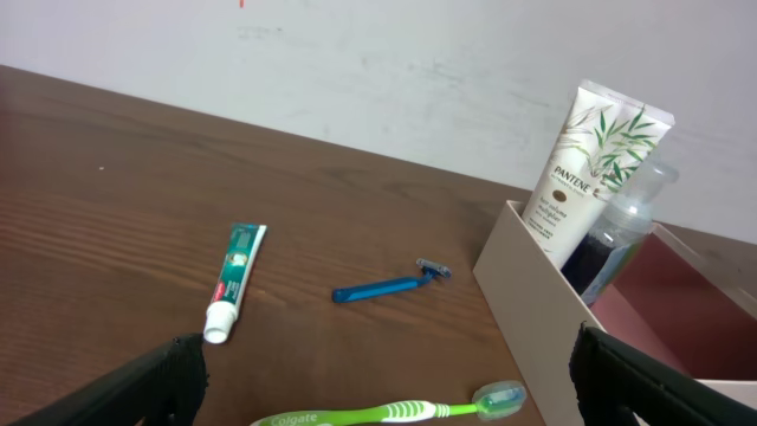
Q: would 20 in of forward travel leave the gripper short of the blue razor at pixel 434,270
Reply YES or NO.
A: NO
Q: would 10 in of forward travel leave the gripper short of the green toothbrush at pixel 500,397
Reply YES or NO.
A: NO
Q: would 10 in of forward travel leave the gripper short of the tube at pixel 616,128
Reply YES or NO.
A: NO
Q: lateral offset of the tube at pixel 616,128 from the gripper fingers in inches?
A: right: 6.8
Q: Which direction, up or down in its own view, must the hand go to point right at the green toothbrush at pixel 500,397?
A: down
Q: Where does the green toothbrush at pixel 500,397 sit, left or right, with respect to the gripper?
A: right
